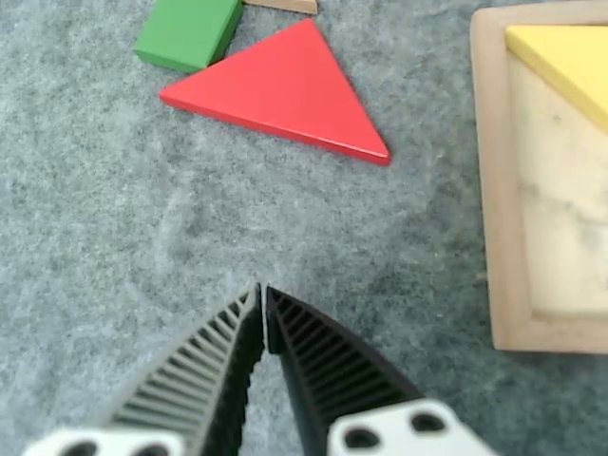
the spot at (161, 35) vs the spot at (530, 169) farther:
The spot at (161, 35).
depth to the spot at (281, 425):
5.5 inches.
proximity winner the spot at (339, 400) vs the spot at (370, 156):
The spot at (339, 400).
the spot at (106, 373) distance from viewpoint:
5.9 inches.
camera range to the spot at (199, 280):
6.0 inches.
the spot at (281, 425) to the spot at (530, 169) straight line:
4.6 inches.
